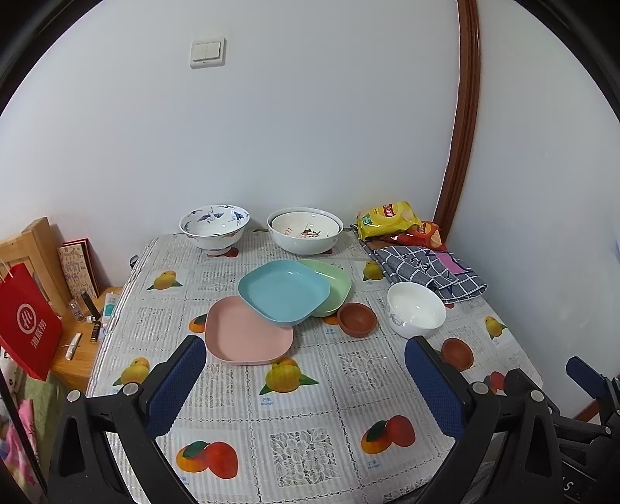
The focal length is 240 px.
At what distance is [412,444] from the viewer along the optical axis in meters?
0.244

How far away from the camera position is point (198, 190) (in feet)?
1.964

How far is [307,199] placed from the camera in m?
0.686

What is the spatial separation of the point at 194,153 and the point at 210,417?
608 millimetres

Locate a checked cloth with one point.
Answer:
(426,271)

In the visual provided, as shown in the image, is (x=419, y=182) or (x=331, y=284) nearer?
(x=331, y=284)

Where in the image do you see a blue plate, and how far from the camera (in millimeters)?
[285,291], 432 millimeters

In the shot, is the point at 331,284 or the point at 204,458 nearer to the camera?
the point at 204,458

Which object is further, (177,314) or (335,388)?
(177,314)

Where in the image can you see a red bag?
(27,322)

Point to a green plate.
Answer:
(333, 285)

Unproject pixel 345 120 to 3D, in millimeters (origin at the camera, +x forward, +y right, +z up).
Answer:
(567, 109, 417)

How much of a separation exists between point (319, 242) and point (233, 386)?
35.9 centimetres

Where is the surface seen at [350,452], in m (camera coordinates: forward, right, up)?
(0.240, 0.059, -0.239)

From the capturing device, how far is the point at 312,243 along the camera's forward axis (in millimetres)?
542

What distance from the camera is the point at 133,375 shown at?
0.283m

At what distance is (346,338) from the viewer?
0.404 meters

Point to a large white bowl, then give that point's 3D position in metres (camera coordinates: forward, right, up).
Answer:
(303, 246), at (0.549, -0.005, 0.054)

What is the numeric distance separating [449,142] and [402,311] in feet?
2.121

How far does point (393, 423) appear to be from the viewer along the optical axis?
27.4 cm

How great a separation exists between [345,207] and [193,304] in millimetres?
526

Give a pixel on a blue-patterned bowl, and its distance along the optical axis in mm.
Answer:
(215, 227), 624 mm

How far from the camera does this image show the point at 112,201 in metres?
0.532
